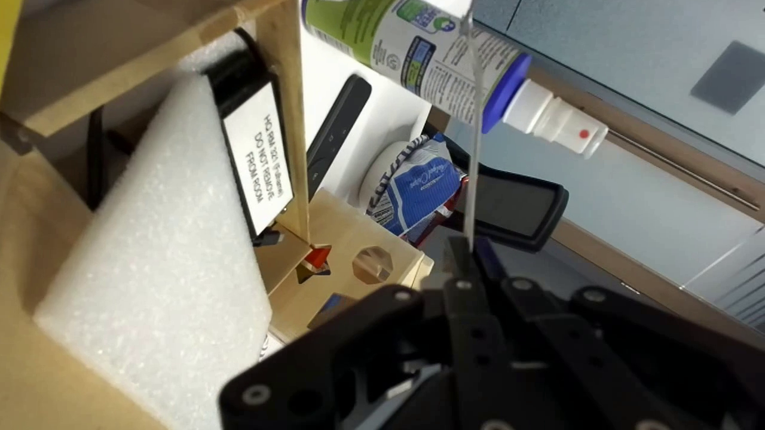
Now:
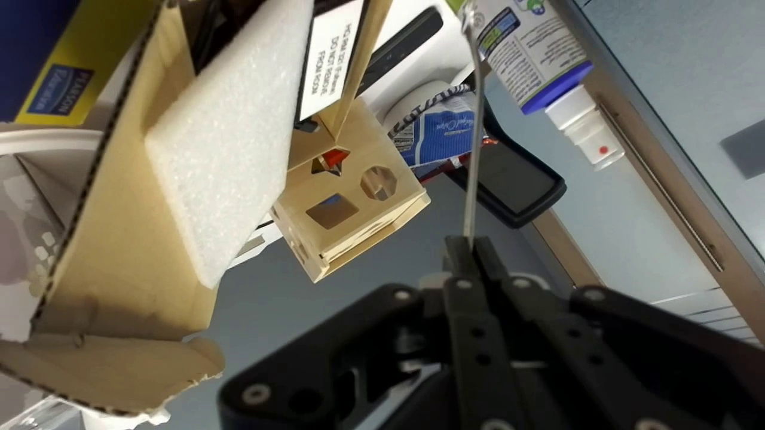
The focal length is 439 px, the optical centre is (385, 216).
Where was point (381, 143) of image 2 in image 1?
[360, 224]
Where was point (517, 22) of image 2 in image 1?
[432, 46]
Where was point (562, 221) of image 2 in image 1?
[580, 226]
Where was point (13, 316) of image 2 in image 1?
out of view
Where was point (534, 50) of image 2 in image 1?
[462, 65]
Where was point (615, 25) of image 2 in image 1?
[542, 34]
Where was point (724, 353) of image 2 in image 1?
on the gripper
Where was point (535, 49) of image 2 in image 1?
[462, 64]
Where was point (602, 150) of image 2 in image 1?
[583, 135]
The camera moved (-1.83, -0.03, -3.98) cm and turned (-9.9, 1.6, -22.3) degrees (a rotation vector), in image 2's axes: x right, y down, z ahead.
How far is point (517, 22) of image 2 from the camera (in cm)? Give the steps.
In image 1: (432, 46)
Lens distortion: small
Without the rotation = (432, 46) rotated by (9.9, -1.6, 22.3) degrees = (504, -14)
Disparity in y = -14 − 22 = -36 px
Pixels from centre = -14 − 216 = -230 px
Depth = (focal length × move down − pixels from centre × move ahead) ÷ disparity = (439 × (-0.03) − (-230) × (-3.98)) ÷ (-36) = (-13.17 − 915.4) ÷ (-36) = -928.57 ÷ (-36) = 25.8 cm
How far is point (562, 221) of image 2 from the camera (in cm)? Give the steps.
In image 1: (580, 226)
Lens distortion: small
Without the rotation = (580, 226) rotated by (9.9, -1.6, 22.3) degrees = (562, 222)
Disparity in y = 222 − 221 = 1 px, too small to triangulate
Depth by eye ≈ 259.7 cm
